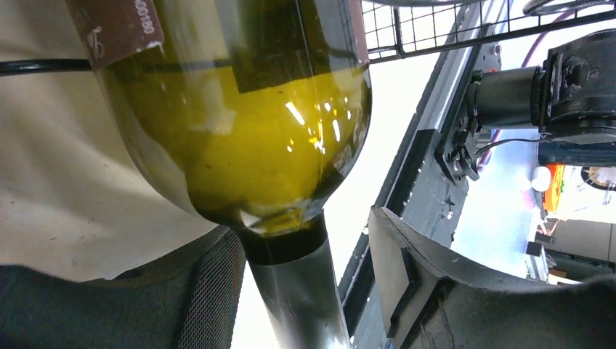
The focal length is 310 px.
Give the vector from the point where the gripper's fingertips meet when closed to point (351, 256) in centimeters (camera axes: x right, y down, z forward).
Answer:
(2.9, 4.3, 8.9)

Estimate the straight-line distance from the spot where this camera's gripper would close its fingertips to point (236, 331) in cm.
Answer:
7.6

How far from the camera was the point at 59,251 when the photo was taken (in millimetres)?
106

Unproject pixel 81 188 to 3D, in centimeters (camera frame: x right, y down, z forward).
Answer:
(-8.1, 0.5, 10.9)

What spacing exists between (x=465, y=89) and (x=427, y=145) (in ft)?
0.291

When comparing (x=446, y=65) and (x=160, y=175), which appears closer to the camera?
(x=160, y=175)

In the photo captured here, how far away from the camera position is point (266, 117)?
0.237 ft

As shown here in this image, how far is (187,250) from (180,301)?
0.027 meters

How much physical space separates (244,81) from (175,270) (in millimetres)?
48

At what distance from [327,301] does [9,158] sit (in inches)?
4.33

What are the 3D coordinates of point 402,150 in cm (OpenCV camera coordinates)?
(8.3, -2.2, 29.1)

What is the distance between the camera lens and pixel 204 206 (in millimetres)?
80

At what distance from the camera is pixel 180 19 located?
6.1 cm

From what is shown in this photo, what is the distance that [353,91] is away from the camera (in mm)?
84

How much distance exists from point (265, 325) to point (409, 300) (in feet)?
0.363

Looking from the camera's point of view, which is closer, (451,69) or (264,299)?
(264,299)

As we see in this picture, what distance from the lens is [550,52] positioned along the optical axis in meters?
0.292

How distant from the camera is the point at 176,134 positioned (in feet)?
0.231

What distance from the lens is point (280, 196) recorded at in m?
0.080

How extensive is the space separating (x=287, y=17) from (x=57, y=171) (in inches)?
3.70

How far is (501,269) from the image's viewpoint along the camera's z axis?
0.521m

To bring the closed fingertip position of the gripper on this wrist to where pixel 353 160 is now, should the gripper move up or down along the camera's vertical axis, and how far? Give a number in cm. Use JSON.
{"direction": "up", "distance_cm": 2.4}

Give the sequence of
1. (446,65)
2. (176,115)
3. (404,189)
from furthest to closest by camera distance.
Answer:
(446,65), (404,189), (176,115)

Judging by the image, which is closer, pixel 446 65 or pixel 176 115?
pixel 176 115

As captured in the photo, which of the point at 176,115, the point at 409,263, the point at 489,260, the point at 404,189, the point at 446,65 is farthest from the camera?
the point at 489,260

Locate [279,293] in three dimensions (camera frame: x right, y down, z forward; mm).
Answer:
(-11, 38, 100)

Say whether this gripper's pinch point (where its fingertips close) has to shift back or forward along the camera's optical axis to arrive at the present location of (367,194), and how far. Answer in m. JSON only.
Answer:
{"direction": "forward", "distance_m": 0.088}
